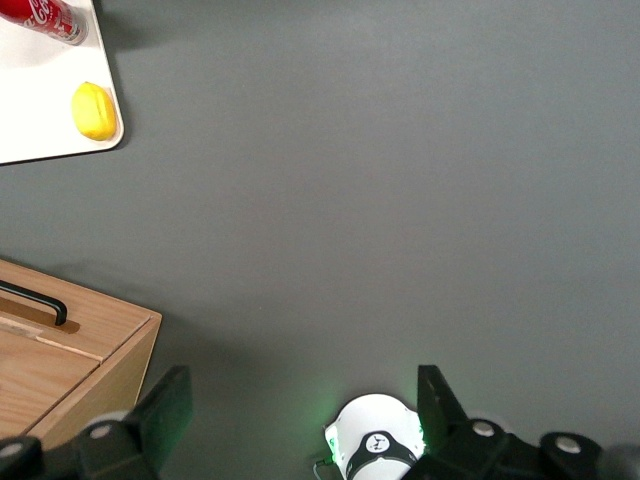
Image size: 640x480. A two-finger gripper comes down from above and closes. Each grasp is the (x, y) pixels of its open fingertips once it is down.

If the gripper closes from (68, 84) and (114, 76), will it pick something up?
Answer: No

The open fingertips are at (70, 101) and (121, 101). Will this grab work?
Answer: Yes

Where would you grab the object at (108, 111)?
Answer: [[70, 114], [125, 132]]

